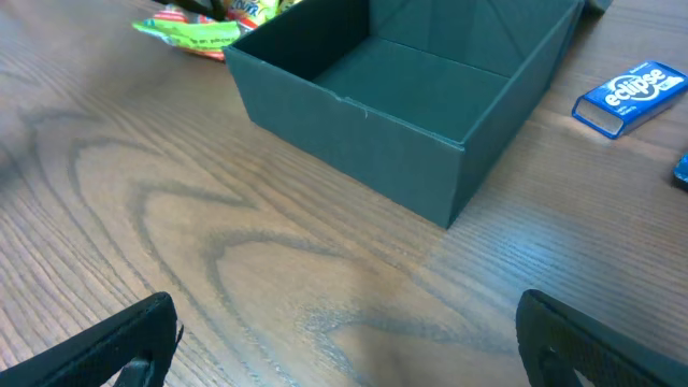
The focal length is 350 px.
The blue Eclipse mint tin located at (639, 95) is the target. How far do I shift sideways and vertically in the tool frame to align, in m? Right 0.23 m and up 0.03 m
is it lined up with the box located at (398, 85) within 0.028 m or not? No
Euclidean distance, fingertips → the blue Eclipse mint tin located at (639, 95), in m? 0.30 m
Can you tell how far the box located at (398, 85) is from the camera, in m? 0.33 m
